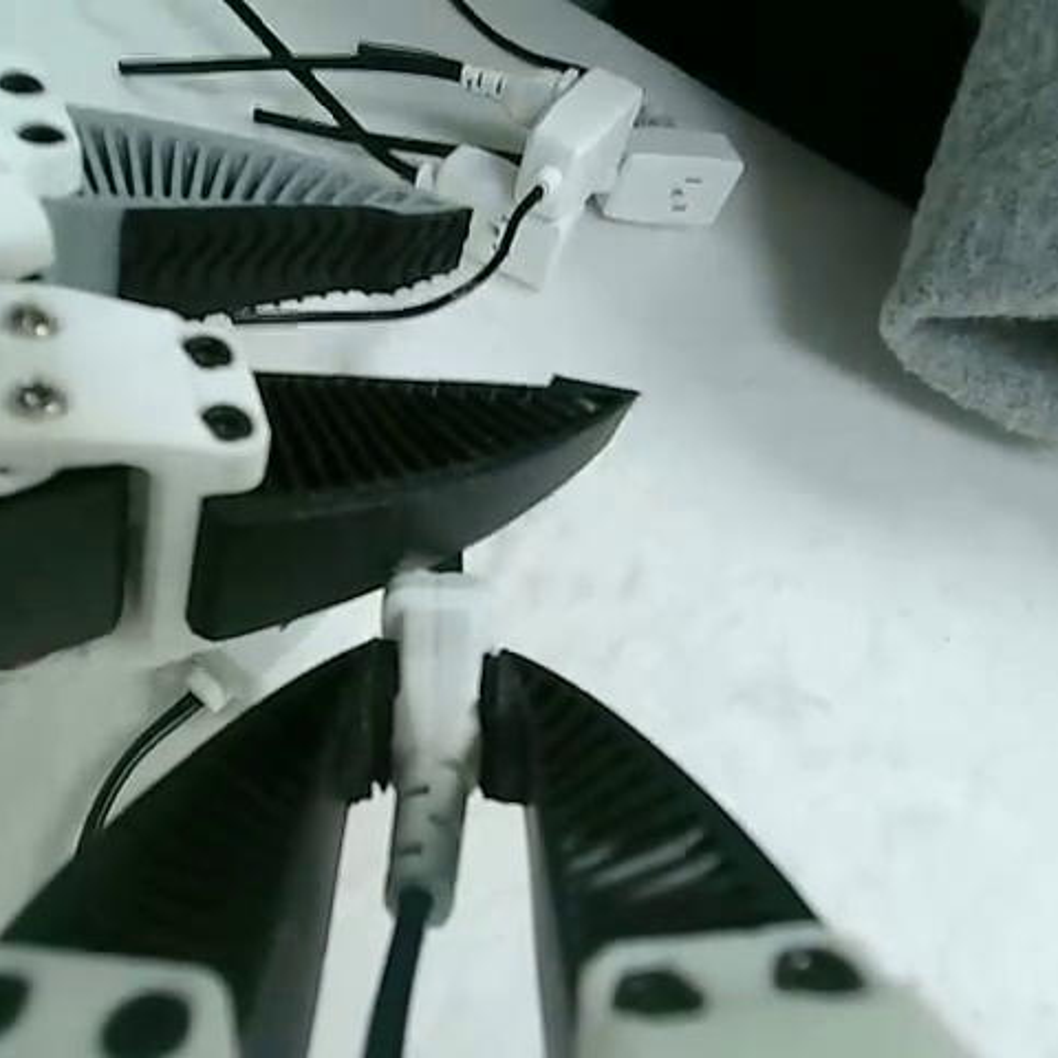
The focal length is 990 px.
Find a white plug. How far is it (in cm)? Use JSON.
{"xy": [677, 177], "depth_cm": 36.2}
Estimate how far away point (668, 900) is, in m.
0.087
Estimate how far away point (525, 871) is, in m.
0.244
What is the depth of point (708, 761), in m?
0.271
